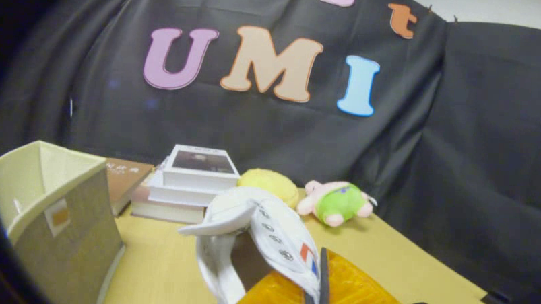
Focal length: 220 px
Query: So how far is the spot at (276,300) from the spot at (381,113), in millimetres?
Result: 1053 millimetres
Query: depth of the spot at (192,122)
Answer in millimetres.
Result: 866 millimetres
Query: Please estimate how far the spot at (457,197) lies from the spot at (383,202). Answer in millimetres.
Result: 422 millimetres
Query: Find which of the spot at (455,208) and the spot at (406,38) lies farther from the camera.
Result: the spot at (406,38)
